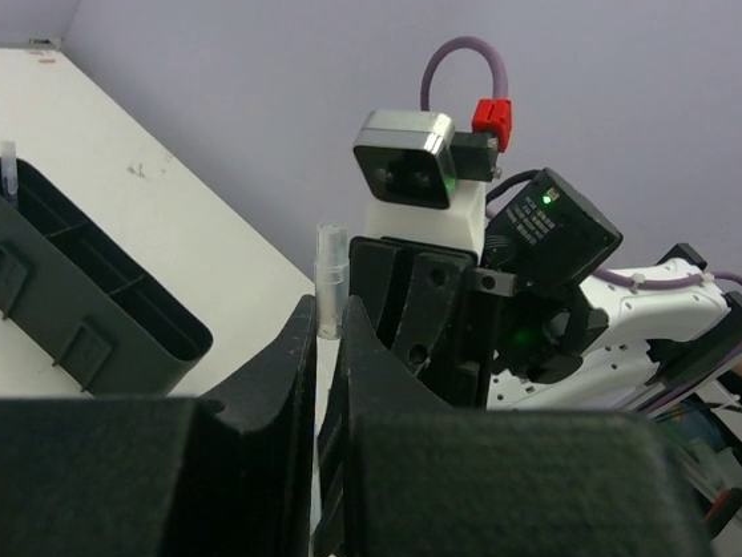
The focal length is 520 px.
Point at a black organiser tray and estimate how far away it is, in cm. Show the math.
Position in the image: (57, 277)
Edges: (25, 330), (110, 238)
Size in the image = sqrt((110 - 25)^2 + (330 - 238)^2) = 125 px
Actual size: about 10.7 cm
Depth = focal length * actual size / size in the image = 520 * 10.7 / 125 = 44.5 cm
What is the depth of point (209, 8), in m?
0.767
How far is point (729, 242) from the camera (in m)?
0.655
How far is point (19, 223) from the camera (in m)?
0.404
